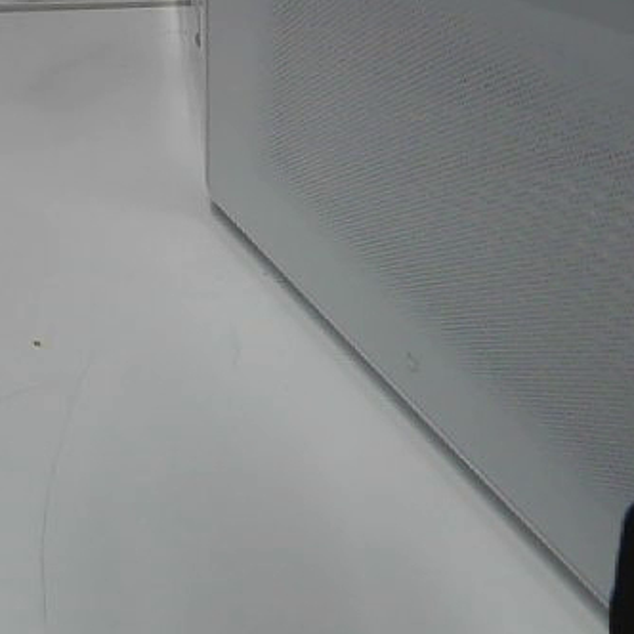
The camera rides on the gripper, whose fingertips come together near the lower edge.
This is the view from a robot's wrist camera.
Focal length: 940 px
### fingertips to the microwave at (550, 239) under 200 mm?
No

